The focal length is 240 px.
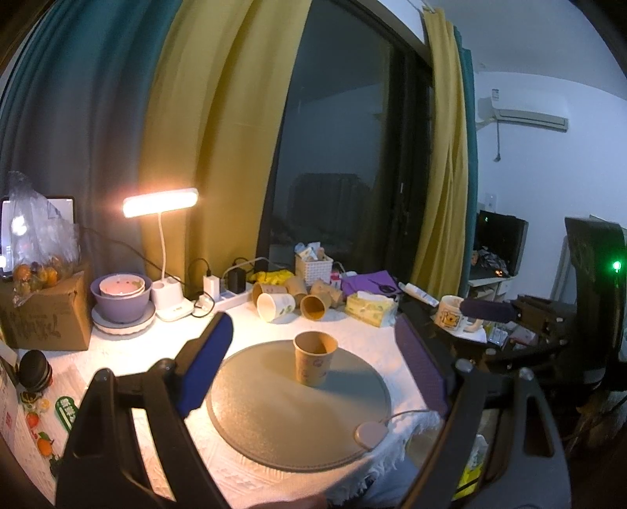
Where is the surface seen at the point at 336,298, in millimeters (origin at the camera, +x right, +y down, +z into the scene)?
(71, 123, 674)

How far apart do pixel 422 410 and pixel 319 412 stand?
18.1cm

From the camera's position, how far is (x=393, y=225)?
4.192 feet

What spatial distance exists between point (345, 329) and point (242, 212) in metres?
0.417

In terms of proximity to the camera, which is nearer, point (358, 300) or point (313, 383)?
point (313, 383)

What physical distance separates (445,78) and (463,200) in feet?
2.507

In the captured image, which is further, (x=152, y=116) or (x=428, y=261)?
(x=428, y=261)

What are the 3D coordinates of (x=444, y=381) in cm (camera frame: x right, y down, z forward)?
(4.7, 4.4, 6.7)

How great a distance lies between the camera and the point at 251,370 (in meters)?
0.398

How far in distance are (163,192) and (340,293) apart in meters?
0.522

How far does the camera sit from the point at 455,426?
0.046m

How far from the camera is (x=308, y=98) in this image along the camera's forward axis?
808 mm

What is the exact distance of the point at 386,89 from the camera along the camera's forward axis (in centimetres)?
118.8

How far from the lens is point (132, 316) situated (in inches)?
16.26

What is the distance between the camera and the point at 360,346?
51.8cm

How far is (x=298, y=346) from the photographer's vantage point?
38.7cm

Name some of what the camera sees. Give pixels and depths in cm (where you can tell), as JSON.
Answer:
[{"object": "round grey mat", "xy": [282, 415], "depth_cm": 30.4}, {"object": "cardboard box", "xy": [43, 313]}, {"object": "brown paper cup", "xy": [314, 363], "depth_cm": 35.2}]

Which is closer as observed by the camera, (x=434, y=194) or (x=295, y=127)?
(x=295, y=127)
